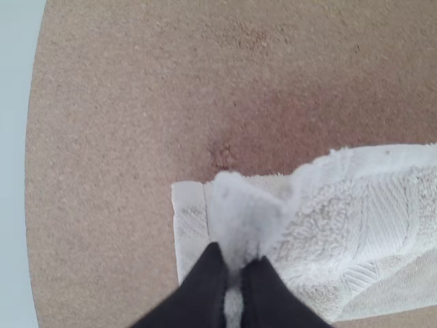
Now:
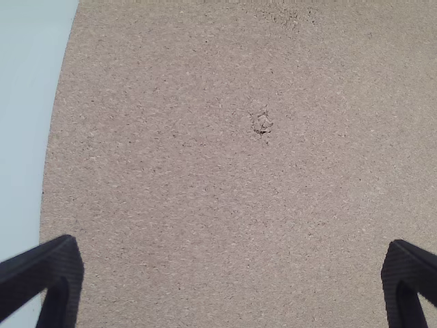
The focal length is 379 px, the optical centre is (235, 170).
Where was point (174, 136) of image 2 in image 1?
[135, 177]
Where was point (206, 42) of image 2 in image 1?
[162, 79]
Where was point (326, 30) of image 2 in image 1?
[301, 48]
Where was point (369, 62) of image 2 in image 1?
[353, 81]
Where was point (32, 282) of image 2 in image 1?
on the gripper
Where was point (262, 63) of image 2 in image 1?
[224, 96]
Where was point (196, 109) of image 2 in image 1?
[155, 150]
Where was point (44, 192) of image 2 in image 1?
[27, 229]
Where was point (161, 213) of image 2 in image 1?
[129, 249]
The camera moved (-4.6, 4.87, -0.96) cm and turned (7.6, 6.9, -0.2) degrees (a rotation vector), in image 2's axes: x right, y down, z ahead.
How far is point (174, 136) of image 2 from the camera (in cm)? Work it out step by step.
Same point in image 1: (135, 177)
Lens distortion: small
Corrected for the turn = (135, 177) rotated by (-7.6, -6.9, 0.2) degrees = (83, 229)
Disparity in y = 229 − 136 = 93 px
Pixels from centre = 229 − 170 = 59 px
Depth = (focal length × move down − pixels from centre × move ahead) ÷ disparity = (379 × 4.87 − 59 × (-0.96)) ÷ 93 = (1845.73 − (-56.64)) ÷ 93 = 1902.37 ÷ 93 = 20.5 cm
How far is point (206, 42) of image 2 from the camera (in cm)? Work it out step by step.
Same point in image 1: (162, 79)
Lens distortion: too large to triangulate
Depth by eye ≈ 20.5 cm
